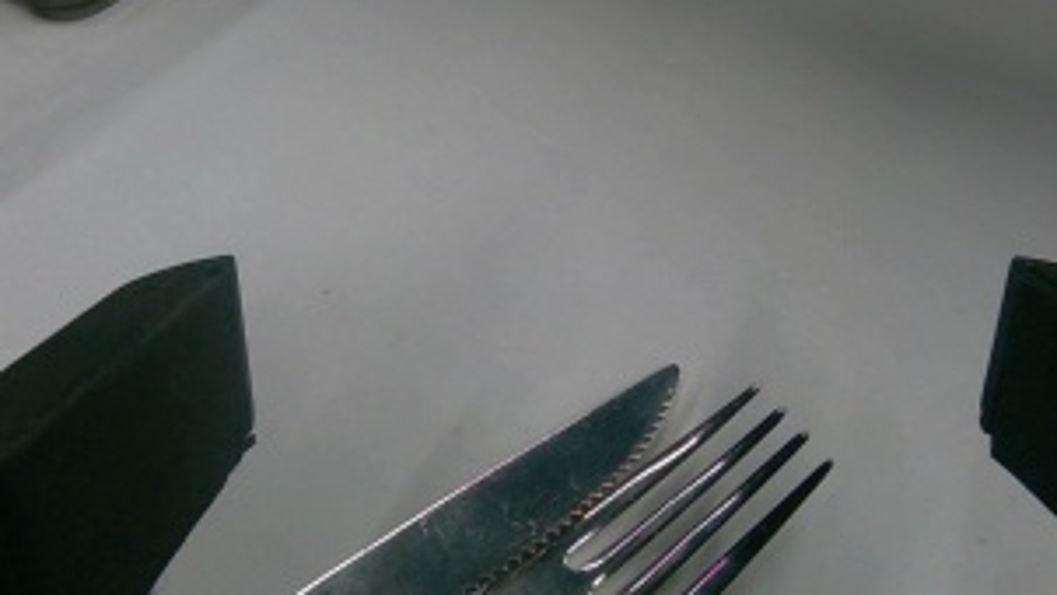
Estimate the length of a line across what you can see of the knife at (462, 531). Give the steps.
Real span ≈ 1.5 cm
Edge pixels: (444, 502), (492, 579)
Apparent span = √((492 − 444)² + (579 − 502)²) = 91 px
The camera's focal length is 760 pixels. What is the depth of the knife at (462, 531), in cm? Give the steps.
Distance from the camera = focal length × real span ÷ apparent span = 760 × 1.5 ÷ 91 = 12.5 cm
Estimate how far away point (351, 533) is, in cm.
12.3
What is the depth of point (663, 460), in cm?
13.7
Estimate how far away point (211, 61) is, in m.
0.189
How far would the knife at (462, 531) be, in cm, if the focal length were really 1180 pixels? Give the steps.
Distance from the camera = focal length × real span ÷ apparent span = 1180 × 1.5 ÷ 91 = 19.5 cm
